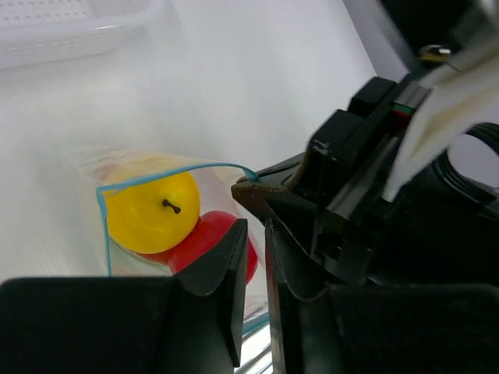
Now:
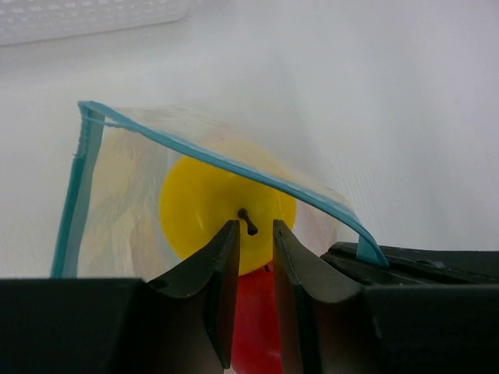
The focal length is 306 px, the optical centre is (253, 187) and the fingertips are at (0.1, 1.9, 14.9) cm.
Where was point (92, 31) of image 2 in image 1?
[34, 63]
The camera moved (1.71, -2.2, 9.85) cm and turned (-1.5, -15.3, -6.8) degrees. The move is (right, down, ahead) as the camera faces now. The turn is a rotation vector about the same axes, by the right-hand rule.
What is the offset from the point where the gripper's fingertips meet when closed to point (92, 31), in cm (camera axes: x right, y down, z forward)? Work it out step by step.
Match in image 1: (34, 63)
Lens distortion: small
Without the rotation = (34, 63) rotated by (1.5, 15.3, 6.8) degrees = (152, 53)
Shift in x = 152 - 92 = 60 px
Pixels from centre = 152 - 253 = -101 px
Depth = (focal length * move right - pixels from centre * move ahead) / shift = (306 * 1.71 - (-101) * 9.85) / 60 = (523.26 - (-994.85)) / 60 = 1518.11 / 60 = 25.3 cm
Right of the camera ≈ -13.5 cm
Down from the camera ≈ -13.1 cm
From the fingertips = (right, down, depth) - fingertips = (-13.5, -13.1, 25.3) - (0.1, 1.9, 14.9) = (-13.6, -15.0, 10.4) cm
Between the fingers? no
